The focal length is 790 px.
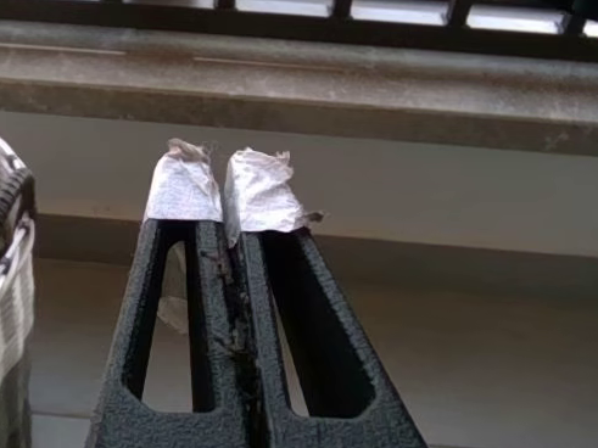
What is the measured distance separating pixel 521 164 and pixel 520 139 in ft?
0.158

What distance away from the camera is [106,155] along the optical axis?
888mm

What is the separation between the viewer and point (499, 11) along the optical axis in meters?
0.910

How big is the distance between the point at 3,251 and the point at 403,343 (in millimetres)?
548

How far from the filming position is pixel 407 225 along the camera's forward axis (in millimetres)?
986

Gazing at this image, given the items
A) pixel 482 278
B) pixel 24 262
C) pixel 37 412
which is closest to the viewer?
pixel 24 262

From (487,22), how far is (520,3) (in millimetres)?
59

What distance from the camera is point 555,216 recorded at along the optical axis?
990 mm

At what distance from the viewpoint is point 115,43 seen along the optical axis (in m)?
0.865

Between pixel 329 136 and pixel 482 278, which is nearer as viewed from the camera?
pixel 329 136

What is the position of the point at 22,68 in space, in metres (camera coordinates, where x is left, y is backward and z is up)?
(0.296, -0.817, 0.168)

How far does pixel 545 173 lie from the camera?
94.1 centimetres

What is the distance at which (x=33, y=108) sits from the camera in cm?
82.0

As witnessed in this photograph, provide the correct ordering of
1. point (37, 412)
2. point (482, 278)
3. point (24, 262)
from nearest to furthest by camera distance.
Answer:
point (24, 262), point (37, 412), point (482, 278)

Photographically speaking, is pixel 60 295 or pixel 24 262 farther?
pixel 60 295

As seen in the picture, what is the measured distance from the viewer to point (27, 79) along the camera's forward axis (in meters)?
0.803

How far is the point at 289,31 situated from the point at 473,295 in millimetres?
409

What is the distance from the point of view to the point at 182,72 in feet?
2.802

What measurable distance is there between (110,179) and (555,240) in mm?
533

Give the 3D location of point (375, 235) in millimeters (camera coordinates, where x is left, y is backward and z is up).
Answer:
(-87, -992, -12)

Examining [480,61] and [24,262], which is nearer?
[24,262]

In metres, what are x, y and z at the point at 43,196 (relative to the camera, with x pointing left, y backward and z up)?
(0.306, -0.922, 0.033)

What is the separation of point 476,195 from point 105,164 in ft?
1.397
